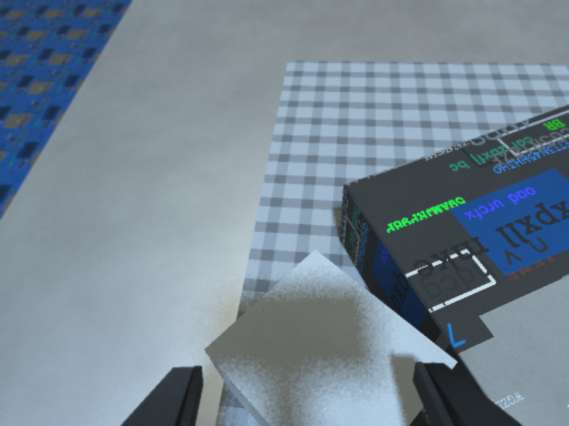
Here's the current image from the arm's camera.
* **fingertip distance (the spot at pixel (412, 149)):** 7.7 inches
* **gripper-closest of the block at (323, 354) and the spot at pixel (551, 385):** the block at (323, 354)
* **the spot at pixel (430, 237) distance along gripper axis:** 2.6 inches
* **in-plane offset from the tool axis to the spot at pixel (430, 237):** right by 2.2 inches; up by 0.3 inches
